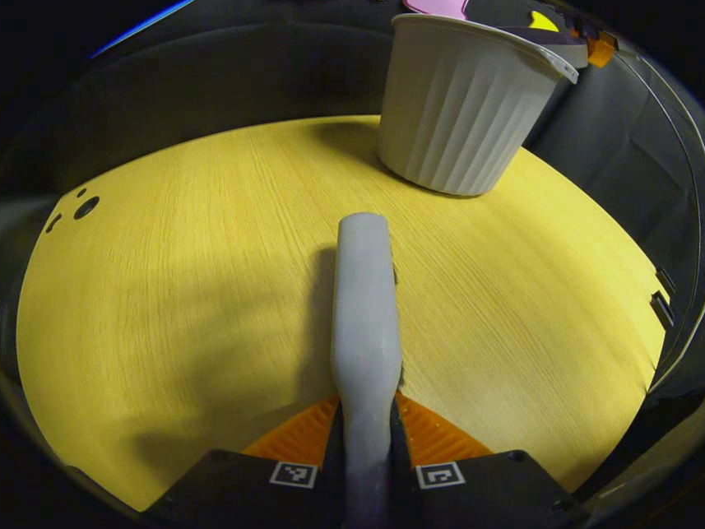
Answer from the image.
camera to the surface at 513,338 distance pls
15.8 centimeters.
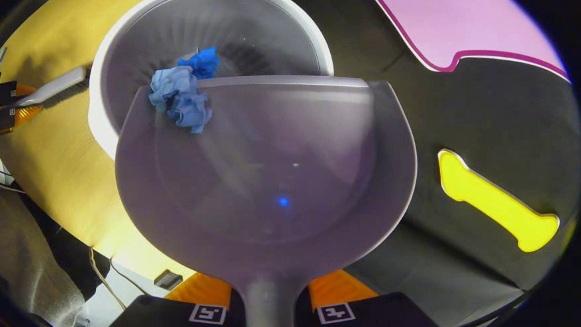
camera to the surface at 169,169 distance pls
15.2 centimeters.
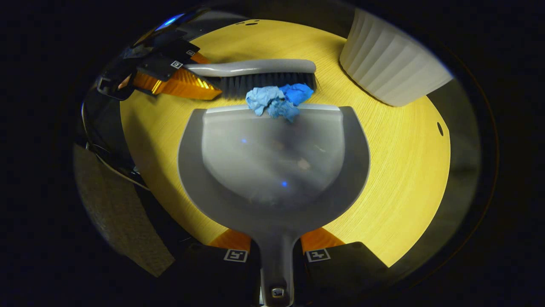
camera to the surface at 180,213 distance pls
18.5 centimeters.
